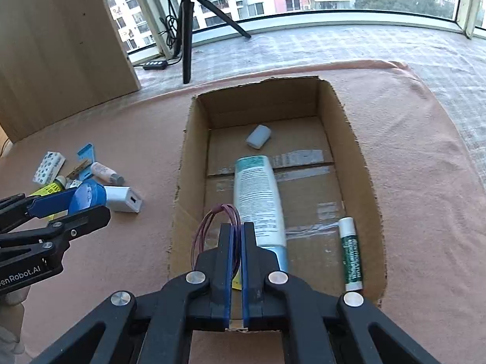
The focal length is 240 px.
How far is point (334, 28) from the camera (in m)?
0.463
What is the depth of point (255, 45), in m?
0.469
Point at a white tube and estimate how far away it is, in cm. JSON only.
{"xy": [258, 197], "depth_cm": 23.1}
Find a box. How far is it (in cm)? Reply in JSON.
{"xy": [183, 178], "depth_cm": 23.5}
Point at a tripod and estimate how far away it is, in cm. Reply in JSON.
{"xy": [186, 26], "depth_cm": 37.8}
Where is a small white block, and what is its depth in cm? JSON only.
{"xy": [258, 136], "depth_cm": 29.4}
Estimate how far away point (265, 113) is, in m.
0.312
